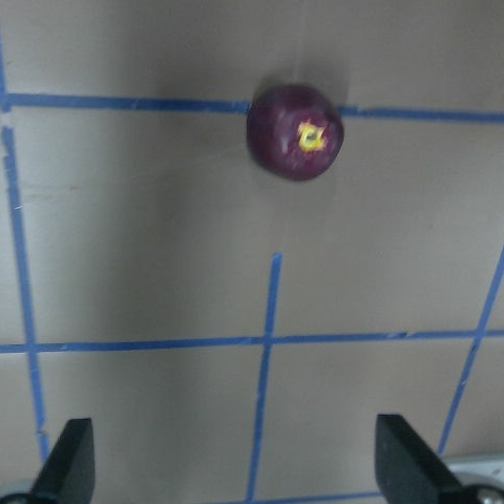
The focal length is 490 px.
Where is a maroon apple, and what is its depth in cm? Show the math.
Location: (294, 126)
Endpoints: (249, 108), (337, 152)
Span in pixels = √((337 − 249)² + (152 − 108)²) = 98 px
Physical span ≈ 7.5 cm
Distance = focal length × physical span / span in pixels = 490 × 7.5 / 98 = 37.5 cm
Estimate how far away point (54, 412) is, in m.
0.519
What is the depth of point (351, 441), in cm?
59.0
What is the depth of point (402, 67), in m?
0.413
